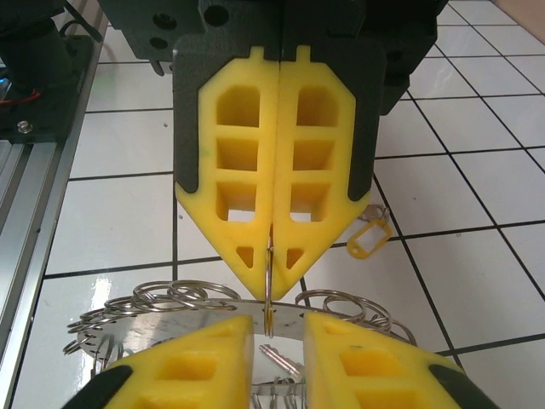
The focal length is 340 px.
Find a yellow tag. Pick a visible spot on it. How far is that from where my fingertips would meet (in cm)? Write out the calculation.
Where the fingertips would meet: at (279, 332), depth ≈ 9.3 cm
Yellow tag: at (356, 250), depth ≈ 29.2 cm
Ahead = object depth − fingertip depth = 29.2 − 9.3 = 19.9 cm
Right of the fingertips ≈ 7.1 cm
Down from the fingertips ≈ 0.3 cm
Straight-line distance = √(ahead² + right² + down²) = √(19.9² + 7.1² + 0.3²) = 21.1 cm
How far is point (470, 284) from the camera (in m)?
0.281
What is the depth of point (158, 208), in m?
0.302
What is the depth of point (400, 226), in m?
0.311
